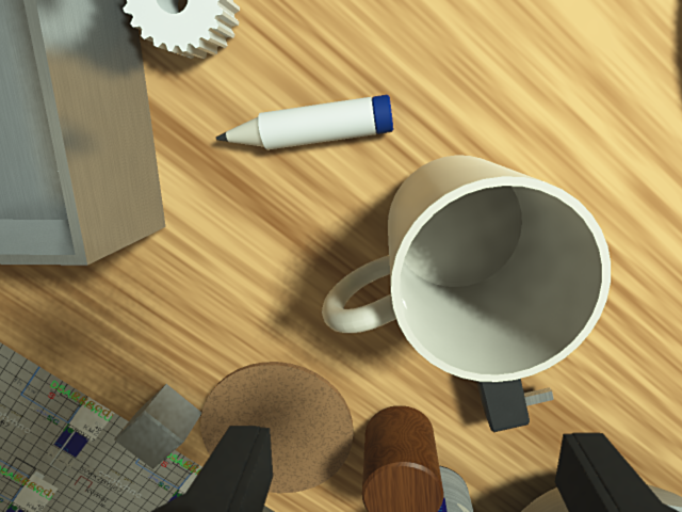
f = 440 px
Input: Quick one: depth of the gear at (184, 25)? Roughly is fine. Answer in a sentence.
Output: In camera coordinates, the gear at (184, 25) has a depth of 21 centimetres.
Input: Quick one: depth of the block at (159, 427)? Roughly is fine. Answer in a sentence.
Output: In camera coordinates, the block at (159, 427) has a depth of 27 centimetres.
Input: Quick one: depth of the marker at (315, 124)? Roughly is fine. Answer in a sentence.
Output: In camera coordinates, the marker at (315, 124) has a depth of 22 centimetres.
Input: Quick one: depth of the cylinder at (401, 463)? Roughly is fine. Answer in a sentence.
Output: In camera coordinates, the cylinder at (401, 463) has a depth of 23 centimetres.
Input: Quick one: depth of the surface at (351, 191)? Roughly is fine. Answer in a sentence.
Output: In camera coordinates, the surface at (351, 191) has a depth of 25 centimetres.
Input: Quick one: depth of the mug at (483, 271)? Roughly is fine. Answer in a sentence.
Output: In camera coordinates, the mug at (483, 271) has a depth of 25 centimetres.
